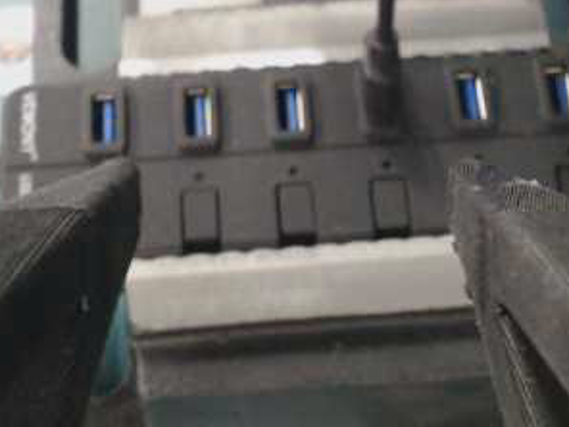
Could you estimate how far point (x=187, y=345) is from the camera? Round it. about 0.27 m
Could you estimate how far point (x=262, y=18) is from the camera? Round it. about 0.29 m
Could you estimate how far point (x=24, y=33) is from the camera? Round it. about 0.36 m
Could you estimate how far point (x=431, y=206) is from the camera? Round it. about 0.27 m
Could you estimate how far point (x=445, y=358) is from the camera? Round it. about 0.27 m
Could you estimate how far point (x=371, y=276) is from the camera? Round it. about 0.27 m
